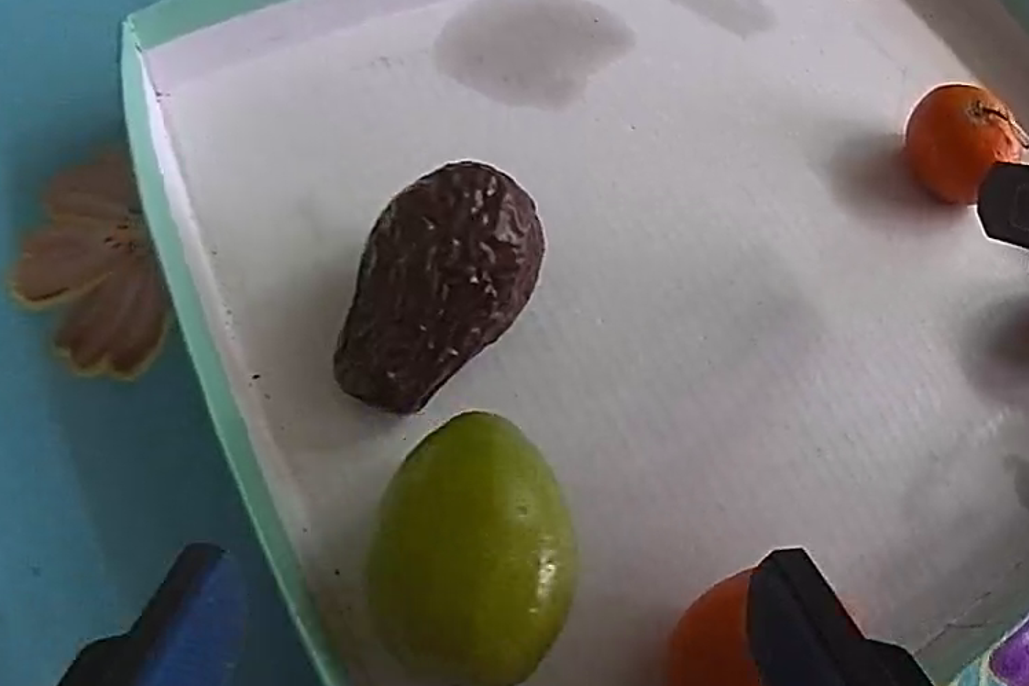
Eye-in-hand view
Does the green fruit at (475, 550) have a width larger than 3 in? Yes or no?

No

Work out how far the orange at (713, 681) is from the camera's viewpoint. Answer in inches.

5.6 in

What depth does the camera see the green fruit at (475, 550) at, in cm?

14.0 cm

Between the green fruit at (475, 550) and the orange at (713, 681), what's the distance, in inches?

2.0 in

